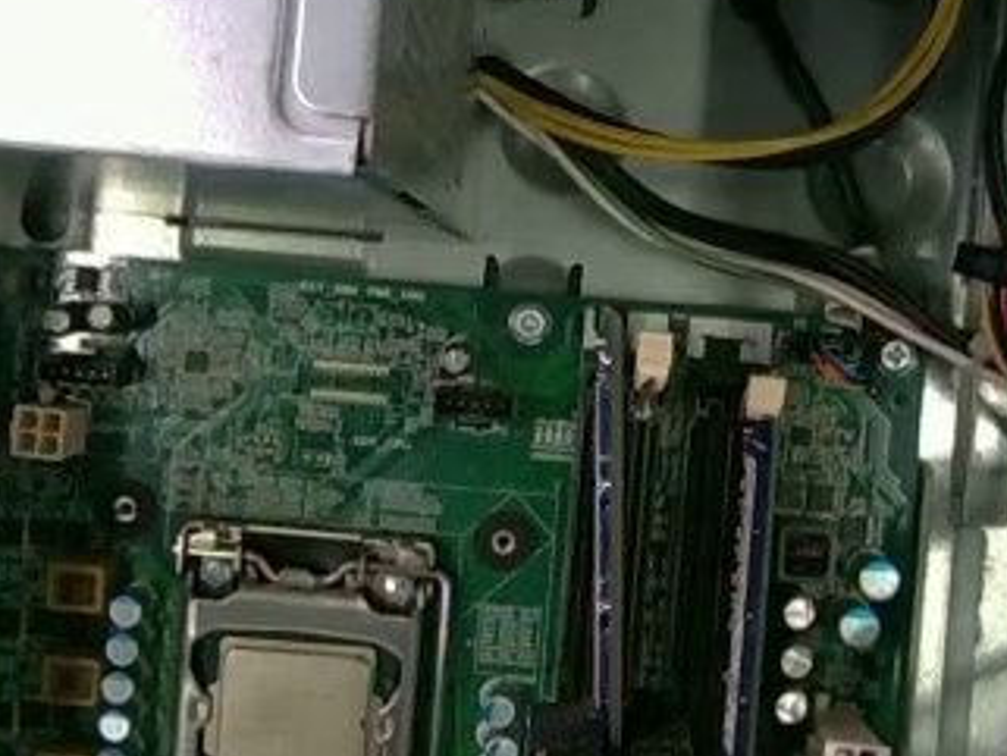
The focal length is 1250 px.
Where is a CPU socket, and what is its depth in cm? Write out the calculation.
Pixel: (309, 622)
Edge pixels: (181, 691), (441, 700)
Apparent span = sqrt((441 - 181)^2 + (700 - 691)^2) = 260 px
Physical span: about 5.0 cm
Depth = focal length * physical span / apparent span = 1250 * 5.0 / 260 = 24.0 cm
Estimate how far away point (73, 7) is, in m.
0.105
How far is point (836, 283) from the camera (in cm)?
24.0
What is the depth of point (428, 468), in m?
0.245
